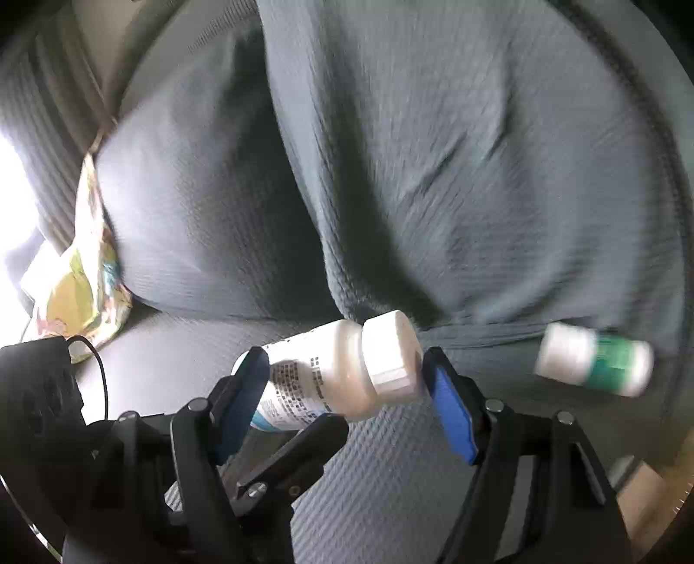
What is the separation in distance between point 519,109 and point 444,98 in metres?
0.04

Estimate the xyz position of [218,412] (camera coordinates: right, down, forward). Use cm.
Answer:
(-4.2, 4.1, 7.1)

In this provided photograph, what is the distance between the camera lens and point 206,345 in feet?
1.06

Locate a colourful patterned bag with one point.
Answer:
(82, 277)

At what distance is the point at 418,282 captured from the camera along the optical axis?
8.43 inches

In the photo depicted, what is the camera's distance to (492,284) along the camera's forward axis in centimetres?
18.8

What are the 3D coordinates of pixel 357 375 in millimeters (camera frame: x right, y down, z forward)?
(4, 40, 112)

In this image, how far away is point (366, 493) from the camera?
0.16 meters

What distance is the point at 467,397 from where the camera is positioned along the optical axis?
0.08m

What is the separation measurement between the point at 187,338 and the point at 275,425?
313 mm

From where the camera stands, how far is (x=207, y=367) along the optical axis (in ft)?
0.97

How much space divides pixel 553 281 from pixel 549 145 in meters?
0.10

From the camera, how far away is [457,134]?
0.13 meters

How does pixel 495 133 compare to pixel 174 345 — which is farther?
pixel 174 345

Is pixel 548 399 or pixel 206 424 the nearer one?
pixel 206 424

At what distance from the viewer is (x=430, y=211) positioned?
17.0 cm

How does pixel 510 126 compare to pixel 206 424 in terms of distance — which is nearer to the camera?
pixel 206 424

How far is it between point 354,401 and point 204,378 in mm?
260
